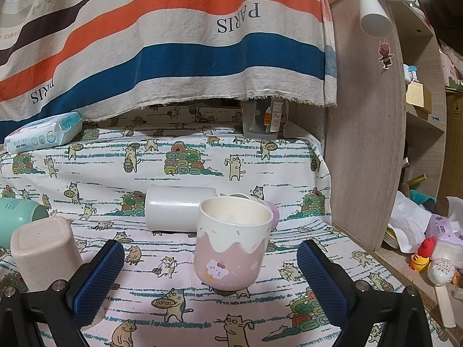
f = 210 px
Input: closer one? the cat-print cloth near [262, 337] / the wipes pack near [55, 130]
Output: That would be the cat-print cloth.
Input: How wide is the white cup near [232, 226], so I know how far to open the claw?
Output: Approximately 2.9 inches.
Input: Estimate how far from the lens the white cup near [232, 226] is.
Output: The white cup near [232, 226] sits about 7.4 inches away.
